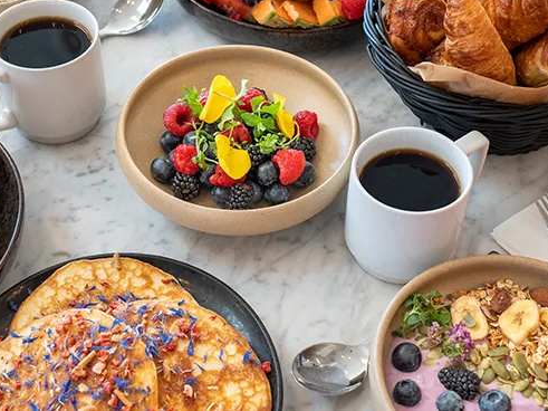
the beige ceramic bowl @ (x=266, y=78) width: 18.0 cm
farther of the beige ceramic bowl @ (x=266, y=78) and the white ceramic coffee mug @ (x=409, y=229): the beige ceramic bowl
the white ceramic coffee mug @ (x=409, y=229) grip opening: 8.6 cm
